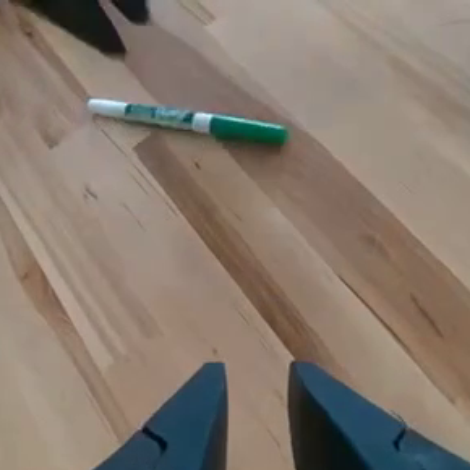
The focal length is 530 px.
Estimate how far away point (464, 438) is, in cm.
23.5
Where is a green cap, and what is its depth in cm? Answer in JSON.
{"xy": [229, 128], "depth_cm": 31.5}
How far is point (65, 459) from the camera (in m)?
0.277
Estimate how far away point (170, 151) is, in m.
0.327
